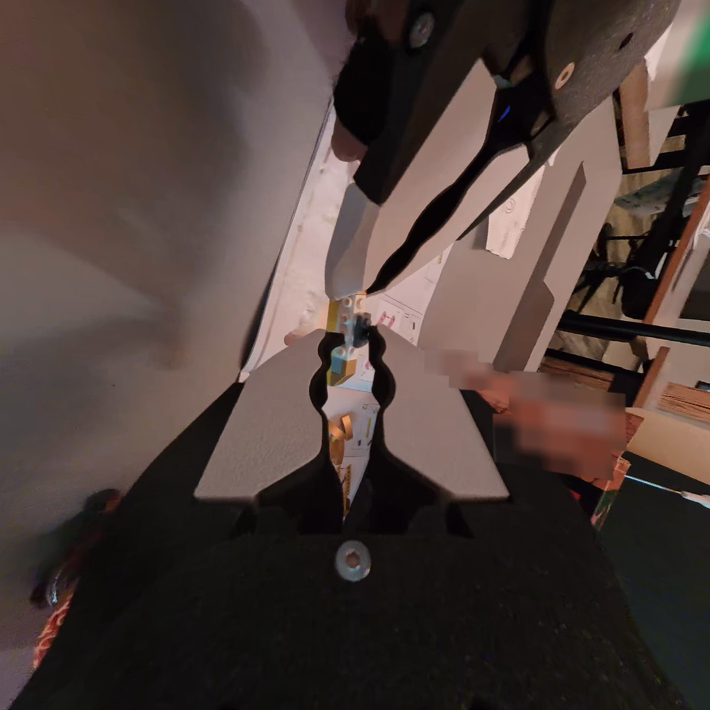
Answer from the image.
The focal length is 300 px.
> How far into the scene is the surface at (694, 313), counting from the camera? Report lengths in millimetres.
Roughly 1978 millimeters
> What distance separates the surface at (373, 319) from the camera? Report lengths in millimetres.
Roughly 278 millimeters
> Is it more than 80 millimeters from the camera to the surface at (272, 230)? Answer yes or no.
Yes
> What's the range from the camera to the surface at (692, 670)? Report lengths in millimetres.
Roughly 245 millimeters
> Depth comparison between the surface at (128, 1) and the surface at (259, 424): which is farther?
The surface at (128, 1)
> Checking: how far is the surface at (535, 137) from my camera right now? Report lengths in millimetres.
Roughly 109 millimeters
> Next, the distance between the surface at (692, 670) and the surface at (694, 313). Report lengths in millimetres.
Roughly 2681 millimeters
